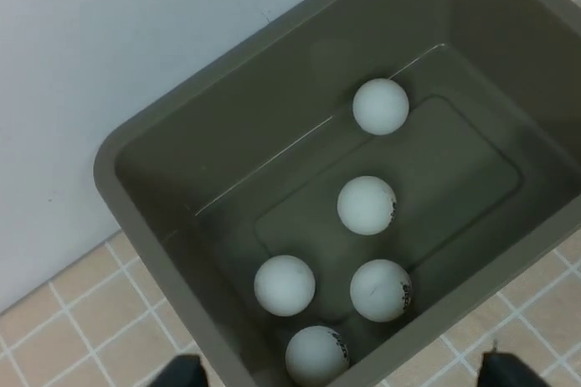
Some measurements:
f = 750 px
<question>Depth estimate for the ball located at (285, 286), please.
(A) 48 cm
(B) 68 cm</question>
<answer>(A) 48 cm</answer>
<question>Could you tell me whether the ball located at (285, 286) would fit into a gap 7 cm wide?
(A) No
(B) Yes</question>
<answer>(B) Yes</answer>
